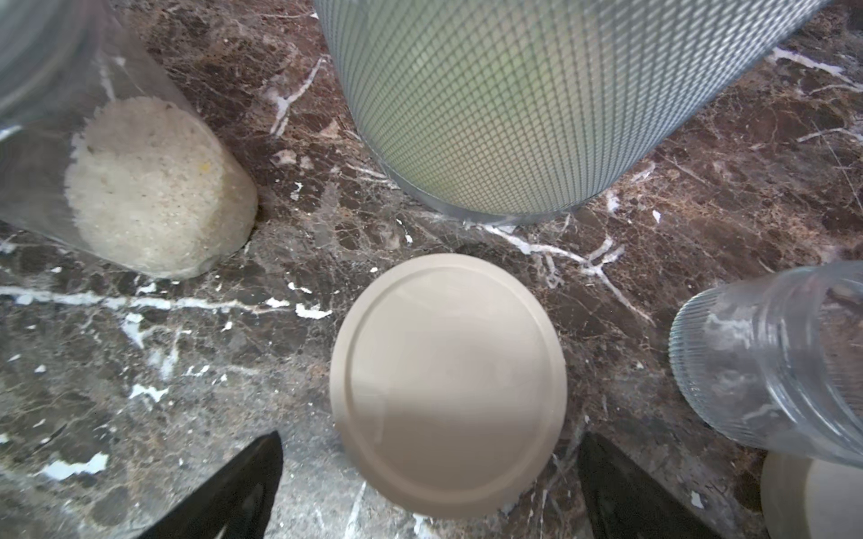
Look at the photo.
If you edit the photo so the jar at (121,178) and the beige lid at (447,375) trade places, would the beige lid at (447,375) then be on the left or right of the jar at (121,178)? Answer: left
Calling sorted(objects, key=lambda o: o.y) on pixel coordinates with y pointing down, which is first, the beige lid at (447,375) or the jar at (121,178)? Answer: the jar
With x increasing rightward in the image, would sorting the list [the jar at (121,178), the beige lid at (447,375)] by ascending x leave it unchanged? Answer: yes
